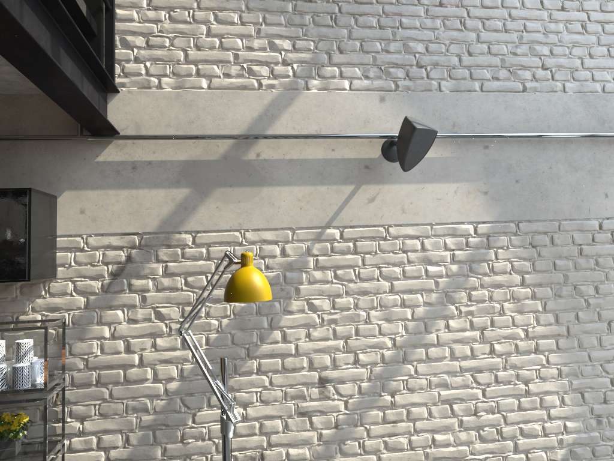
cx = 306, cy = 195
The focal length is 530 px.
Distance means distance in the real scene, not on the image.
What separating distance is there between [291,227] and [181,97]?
94 centimetres

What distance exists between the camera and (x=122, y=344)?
276cm

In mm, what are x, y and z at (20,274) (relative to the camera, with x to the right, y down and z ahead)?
(-1276, 347, 2360)

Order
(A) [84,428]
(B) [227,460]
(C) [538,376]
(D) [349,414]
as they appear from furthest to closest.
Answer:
(C) [538,376]
(D) [349,414]
(A) [84,428]
(B) [227,460]

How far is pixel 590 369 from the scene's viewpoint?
10.3ft

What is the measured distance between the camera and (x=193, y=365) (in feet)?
9.18

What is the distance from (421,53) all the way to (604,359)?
2.12 metres

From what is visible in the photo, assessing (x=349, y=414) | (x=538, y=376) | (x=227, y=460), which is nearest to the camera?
(x=227, y=460)

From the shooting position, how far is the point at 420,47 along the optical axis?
3183mm

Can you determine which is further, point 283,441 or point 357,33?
point 357,33

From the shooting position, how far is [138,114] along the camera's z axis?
2886 mm

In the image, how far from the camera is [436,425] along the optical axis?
296 cm

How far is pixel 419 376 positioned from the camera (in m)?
2.98

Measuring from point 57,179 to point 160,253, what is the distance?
2.18 feet

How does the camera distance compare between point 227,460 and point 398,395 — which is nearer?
point 227,460

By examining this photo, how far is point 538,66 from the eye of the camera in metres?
3.29

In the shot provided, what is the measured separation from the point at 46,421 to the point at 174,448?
26.2 inches

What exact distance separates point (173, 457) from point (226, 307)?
2.63 ft

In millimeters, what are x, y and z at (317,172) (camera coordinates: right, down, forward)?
(59, -132, 3005)

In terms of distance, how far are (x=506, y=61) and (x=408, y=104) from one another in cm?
71

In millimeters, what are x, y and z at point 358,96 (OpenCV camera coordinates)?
(298, -575, 3087)

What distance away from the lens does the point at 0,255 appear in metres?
2.35

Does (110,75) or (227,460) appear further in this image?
(110,75)
